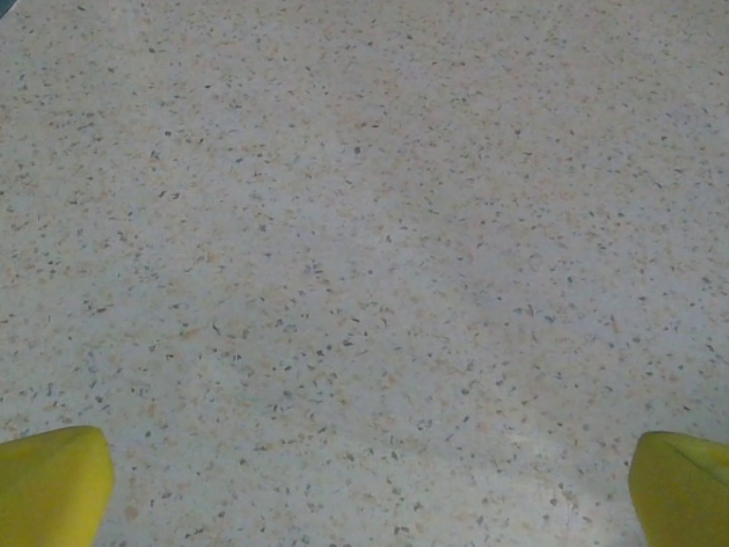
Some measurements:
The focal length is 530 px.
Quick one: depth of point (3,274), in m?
It's 0.225 meters away.
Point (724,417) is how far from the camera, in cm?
22.9 centimeters, roughly.
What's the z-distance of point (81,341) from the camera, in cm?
I'd estimate 21.5 centimeters.
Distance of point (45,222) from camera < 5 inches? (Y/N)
N
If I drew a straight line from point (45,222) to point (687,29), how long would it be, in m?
About 0.433 meters apart.
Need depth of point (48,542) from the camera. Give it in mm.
78 millimeters from the camera.
